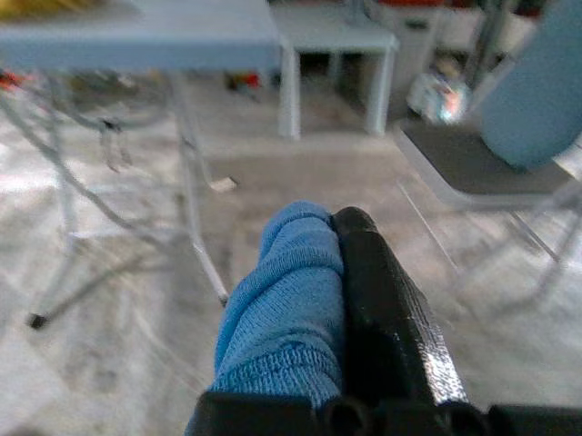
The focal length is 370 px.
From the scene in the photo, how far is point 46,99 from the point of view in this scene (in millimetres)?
895

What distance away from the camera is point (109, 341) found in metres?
0.930

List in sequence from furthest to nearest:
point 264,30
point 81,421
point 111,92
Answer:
1. point 111,92
2. point 81,421
3. point 264,30

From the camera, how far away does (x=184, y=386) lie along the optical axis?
0.855m

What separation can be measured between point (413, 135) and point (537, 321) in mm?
626

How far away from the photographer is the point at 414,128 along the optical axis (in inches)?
38.96

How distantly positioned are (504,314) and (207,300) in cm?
83.0

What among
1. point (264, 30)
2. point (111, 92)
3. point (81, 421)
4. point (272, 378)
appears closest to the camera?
point (272, 378)

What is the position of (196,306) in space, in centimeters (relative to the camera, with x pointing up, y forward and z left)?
(-25.2, 101.3, 25.3)

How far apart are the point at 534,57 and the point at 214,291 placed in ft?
3.254

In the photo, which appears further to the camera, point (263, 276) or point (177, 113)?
point (177, 113)

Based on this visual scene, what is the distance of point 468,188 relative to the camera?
801mm

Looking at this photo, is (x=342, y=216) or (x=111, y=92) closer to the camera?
(x=342, y=216)

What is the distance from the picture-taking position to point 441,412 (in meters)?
0.052

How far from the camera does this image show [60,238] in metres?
1.191

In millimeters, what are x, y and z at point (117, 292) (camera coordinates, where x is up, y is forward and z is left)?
(-218, 1041, 483)

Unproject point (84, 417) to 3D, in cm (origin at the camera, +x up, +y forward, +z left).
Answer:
(-44.2, 80.4, 44.6)

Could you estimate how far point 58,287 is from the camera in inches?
41.14

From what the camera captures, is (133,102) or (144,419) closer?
(144,419)

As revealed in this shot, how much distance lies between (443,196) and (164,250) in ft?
2.717

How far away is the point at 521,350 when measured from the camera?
0.947 m

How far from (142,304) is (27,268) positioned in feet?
1.283

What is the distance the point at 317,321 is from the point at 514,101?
1.000 metres
